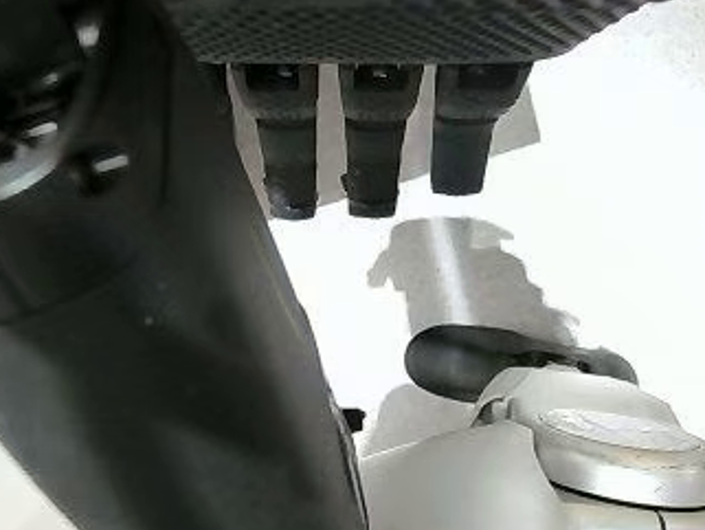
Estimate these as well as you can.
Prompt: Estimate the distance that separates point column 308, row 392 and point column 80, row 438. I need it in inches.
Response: About 1.0 inches.

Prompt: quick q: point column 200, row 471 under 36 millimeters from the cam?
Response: No.

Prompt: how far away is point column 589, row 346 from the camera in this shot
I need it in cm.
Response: About 61.7 centimeters.

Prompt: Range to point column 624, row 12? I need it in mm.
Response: About 75 millimeters.

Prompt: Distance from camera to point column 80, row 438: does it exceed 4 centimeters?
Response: Yes.

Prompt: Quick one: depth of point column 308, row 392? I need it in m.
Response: About 0.077 meters.

